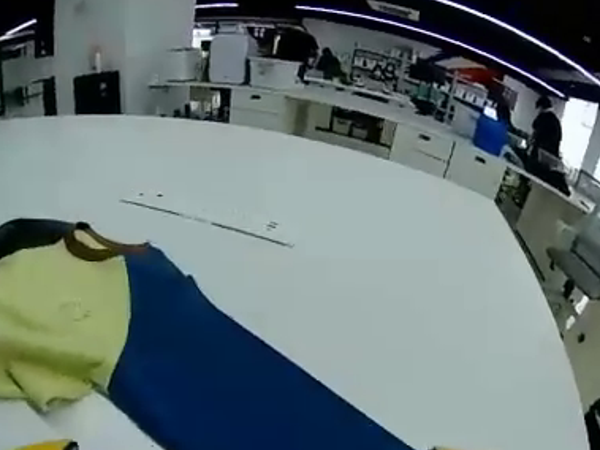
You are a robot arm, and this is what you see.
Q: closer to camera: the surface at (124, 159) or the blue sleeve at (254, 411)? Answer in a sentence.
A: The closer one is the blue sleeve at (254, 411).
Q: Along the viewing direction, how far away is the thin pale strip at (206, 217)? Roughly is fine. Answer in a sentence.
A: The camera is 473 mm from the thin pale strip at (206, 217).
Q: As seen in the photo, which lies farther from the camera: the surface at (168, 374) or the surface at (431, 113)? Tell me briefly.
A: Farther: the surface at (431, 113)
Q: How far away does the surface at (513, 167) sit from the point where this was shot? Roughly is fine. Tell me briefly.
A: Looks like 1929 mm.
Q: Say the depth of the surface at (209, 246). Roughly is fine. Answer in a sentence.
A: The depth is 412 mm.
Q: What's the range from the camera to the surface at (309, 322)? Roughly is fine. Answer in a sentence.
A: The surface at (309, 322) sits about 322 mm away.
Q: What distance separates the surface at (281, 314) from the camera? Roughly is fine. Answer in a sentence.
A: It's 325 mm away.
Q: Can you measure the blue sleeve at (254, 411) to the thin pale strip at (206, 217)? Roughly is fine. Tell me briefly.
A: Around 313 mm.
